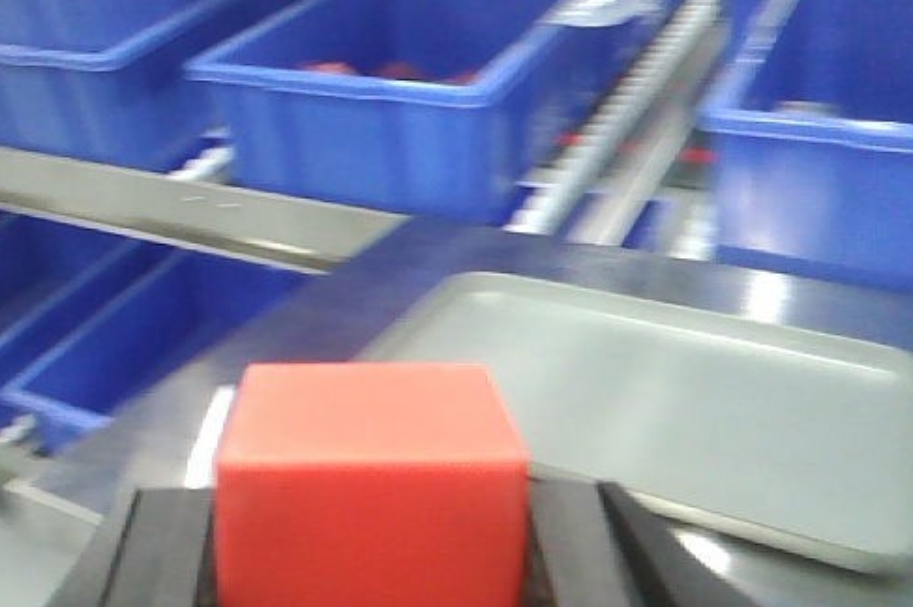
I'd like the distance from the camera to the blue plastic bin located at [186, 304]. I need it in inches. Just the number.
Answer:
68.4
